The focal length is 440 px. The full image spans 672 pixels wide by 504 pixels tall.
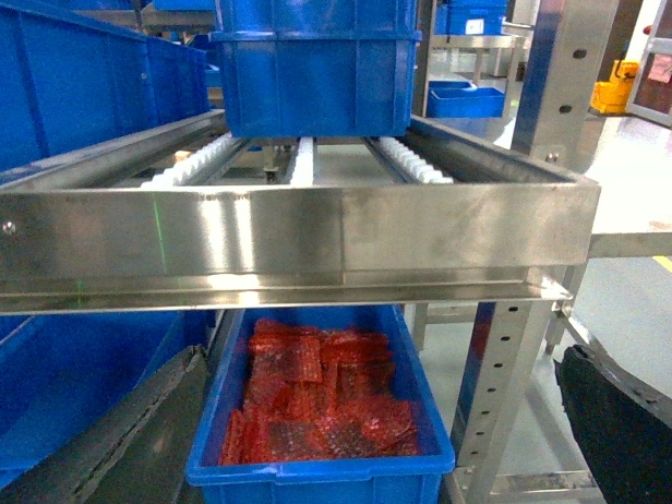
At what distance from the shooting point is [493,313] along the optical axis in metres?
0.553

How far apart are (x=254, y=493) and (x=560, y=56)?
0.618 meters

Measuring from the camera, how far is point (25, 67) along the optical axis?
44.6 centimetres

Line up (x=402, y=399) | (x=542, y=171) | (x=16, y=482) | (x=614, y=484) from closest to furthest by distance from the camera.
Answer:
(x=16, y=482) < (x=614, y=484) < (x=542, y=171) < (x=402, y=399)

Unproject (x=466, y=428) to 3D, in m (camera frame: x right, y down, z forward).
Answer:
(0.204, 0.277, 0.679)

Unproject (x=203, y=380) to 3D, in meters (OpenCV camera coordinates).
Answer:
(-0.030, 0.029, 0.099)

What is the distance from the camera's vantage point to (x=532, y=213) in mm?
334

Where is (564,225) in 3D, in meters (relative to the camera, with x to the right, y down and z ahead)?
(0.178, -0.021, 0.338)

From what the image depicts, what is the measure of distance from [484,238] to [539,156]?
17.4 centimetres

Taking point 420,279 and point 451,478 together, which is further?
point 451,478

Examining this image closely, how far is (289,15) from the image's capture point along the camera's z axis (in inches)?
28.32

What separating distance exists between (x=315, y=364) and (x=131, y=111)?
0.564 metres

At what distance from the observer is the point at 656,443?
7.1 centimetres

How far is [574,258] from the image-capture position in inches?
13.76

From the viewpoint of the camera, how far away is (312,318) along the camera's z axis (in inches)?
38.76

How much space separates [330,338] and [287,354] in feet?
0.311

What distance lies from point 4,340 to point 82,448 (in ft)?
3.106

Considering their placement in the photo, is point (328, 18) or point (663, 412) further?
point (328, 18)

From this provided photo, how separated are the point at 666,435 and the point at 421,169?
1.586ft

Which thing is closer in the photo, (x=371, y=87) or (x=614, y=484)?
(x=614, y=484)

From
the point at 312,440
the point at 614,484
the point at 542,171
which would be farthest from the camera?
the point at 312,440

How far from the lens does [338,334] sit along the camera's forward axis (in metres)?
0.939

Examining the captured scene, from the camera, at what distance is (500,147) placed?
492 millimetres
